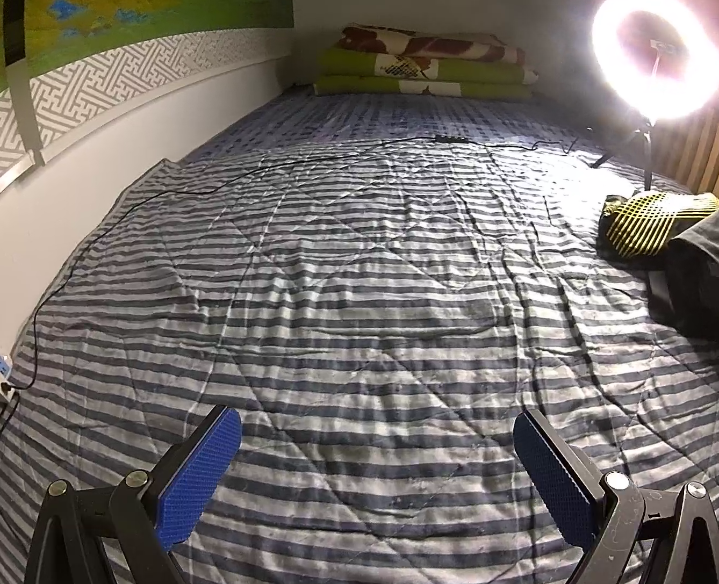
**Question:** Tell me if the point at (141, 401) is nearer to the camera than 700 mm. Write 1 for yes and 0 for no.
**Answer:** 1

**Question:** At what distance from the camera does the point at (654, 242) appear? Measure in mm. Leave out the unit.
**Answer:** 322

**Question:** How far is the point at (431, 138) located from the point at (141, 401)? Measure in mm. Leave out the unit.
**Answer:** 744

